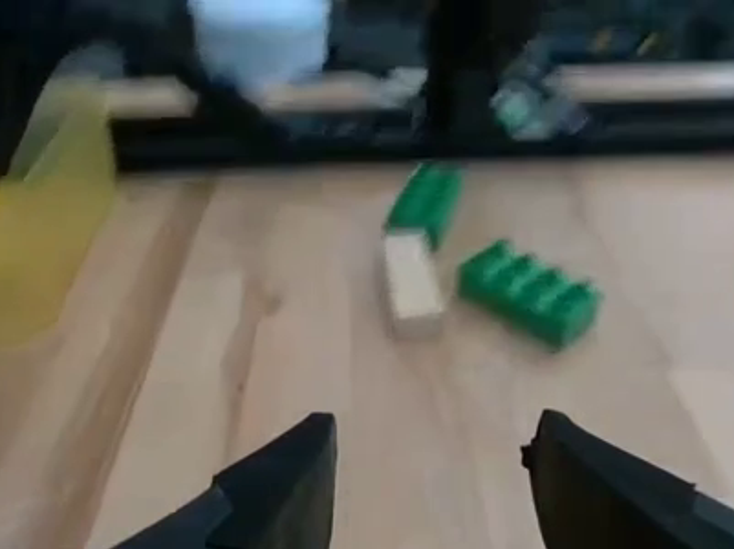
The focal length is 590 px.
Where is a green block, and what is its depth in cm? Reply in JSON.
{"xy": [513, 284], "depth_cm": 28.4}
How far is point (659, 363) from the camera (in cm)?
26.8
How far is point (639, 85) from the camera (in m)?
0.49
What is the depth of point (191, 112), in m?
0.43
